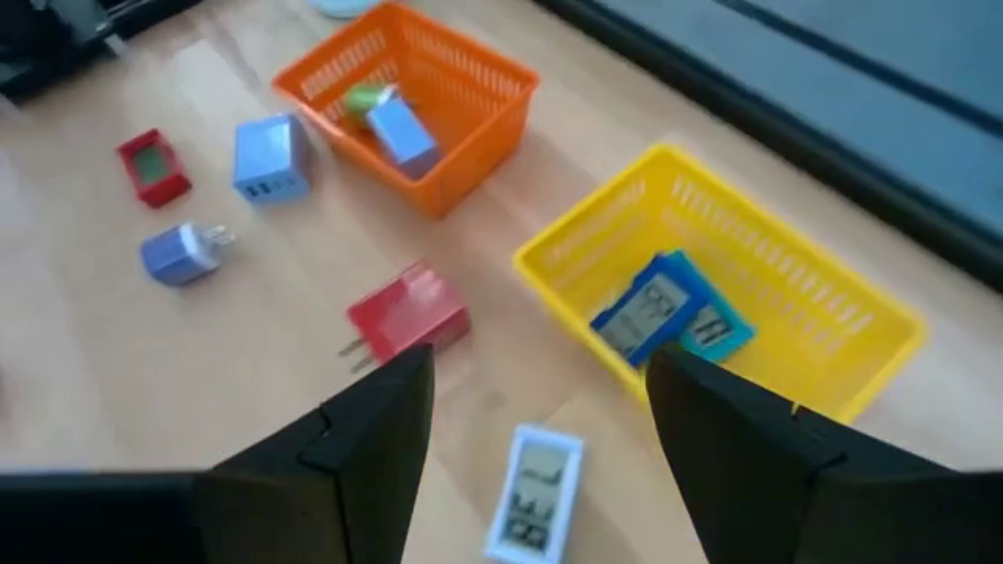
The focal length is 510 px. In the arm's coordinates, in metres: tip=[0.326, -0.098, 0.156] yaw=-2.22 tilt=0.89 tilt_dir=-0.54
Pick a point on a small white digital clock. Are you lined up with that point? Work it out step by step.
Small white digital clock: at (527, 535)
Spot straight below the gripper: (566, 479)
Offset right in the image ≈ -0.019 m
Offset up in the image ≈ -0.025 m
Image right, in the arm's axes = (cos(yaw), sin(yaw)) = (cos(-2.22), sin(-2.22)) = (-0.605, -0.797)
Image up, in the arm's axes = (-sin(yaw), cos(yaw)) = (0.797, -0.605)
Move = offset right × image right + offset up × image up = -0.019 × (-0.605, -0.797) + (-0.025) × (0.797, -0.605) = (-0.008, 0.030) m
New position = tip + move = (0.326, -0.098) + (-0.008, 0.030) = (0.318, -0.068) m
Distance to move = √((-0.008)² + 0.030²) = 0.031 m
Lined up (within 0.02 m)? 0.031 ≥ 0.02, so no
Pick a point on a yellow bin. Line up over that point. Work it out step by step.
Yellow bin: at (837, 339)
Spot straight below the gripper: (566, 479)
Offset right in the image ≈ 0.140 m
Offset up in the image ≈ 0.062 m
Image right, in the arm's axes = (cos(yaw), sin(yaw)) = (cos(-2.22), sin(-2.22)) = (-0.605, -0.797)
Image up, in the arm's axes = (-sin(yaw), cos(yaw)) = (0.797, -0.605)
Move = offset right × image right + offset up × image up = 0.140 × (-0.605, -0.797) + 0.062 × (0.797, -0.605) = (-0.035, -0.149) m
New position = tip + move = (0.326, -0.098) + (-0.035, -0.149) = (0.291, -0.247) m
Distance to move = √((-0.035)² + (-0.149)²) = 0.153 m
Lined up before moving (within 0.02 m)? 0.153 ≥ 0.02, so no
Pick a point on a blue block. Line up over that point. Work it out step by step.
Blue block: at (273, 143)
Spot straight below the gripper: (566, 479)
Offset right in the image ≈ -0.191 m
Offset up in the image ≈ 0.223 m
Image right, in the arm's axes = (cos(yaw), sin(yaw)) = (cos(-2.22), sin(-2.22)) = (-0.605, -0.797)
Image up, in the arm's axes = (-sin(yaw), cos(yaw)) = (0.797, -0.605)
Move = offset right × image right + offset up × image up = -0.191 × (-0.605, -0.797) + 0.223 × (0.797, -0.605) = (0.293, 0.017) m
New position = tip + move = (0.326, -0.098) + (0.293, 0.017) = (0.619, -0.081) m
Distance to move = √(0.293² + 0.017²) = 0.293 m
Lined up before moving (within 0.02 m)? 0.293 ≥ 0.02, so no
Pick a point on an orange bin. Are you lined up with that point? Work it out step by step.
Orange bin: at (467, 86)
Spot straight below the gripper: (566, 479)
Offset right in the image ≈ -0.055 m
Offset up in the image ≈ 0.269 m
Image right, in the arm's axes = (cos(yaw), sin(yaw)) = (cos(-2.22), sin(-2.22)) = (-0.605, -0.797)
Image up, in the arm's axes = (-sin(yaw), cos(yaw)) = (0.797, -0.605)
Move = offset right × image right + offset up × image up = -0.055 × (-0.605, -0.797) + 0.269 × (0.797, -0.605) = (0.248, -0.119) m
New position = tip + move = (0.326, -0.098) + (0.248, -0.119) = (0.574, -0.217) m
Distance to move = √(0.248² + (-0.119)²) = 0.275 m
Lined up (within 0.02 m)? 0.275 ≥ 0.02, so no
